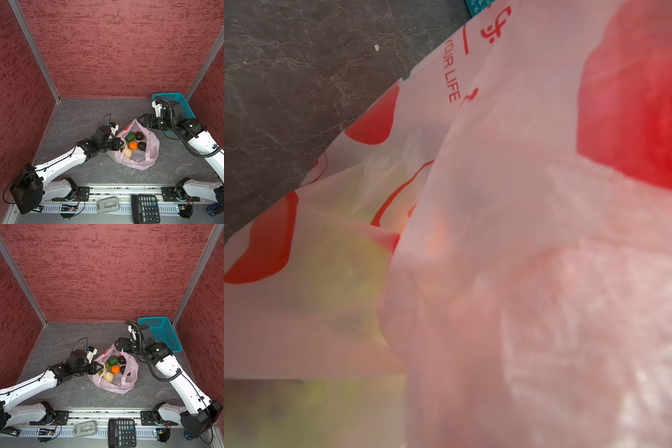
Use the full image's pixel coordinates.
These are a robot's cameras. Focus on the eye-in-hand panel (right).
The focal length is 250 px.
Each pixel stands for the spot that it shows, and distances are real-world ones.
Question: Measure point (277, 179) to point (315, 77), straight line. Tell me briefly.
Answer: Best guess: 3.8 inches.

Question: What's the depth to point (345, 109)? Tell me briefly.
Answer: Close to 9.9 inches.

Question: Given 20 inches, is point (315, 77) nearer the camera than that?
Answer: Yes.

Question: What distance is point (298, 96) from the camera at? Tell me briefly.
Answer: Estimated at 9.1 inches.

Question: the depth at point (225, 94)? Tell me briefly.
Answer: Around 8.0 inches.

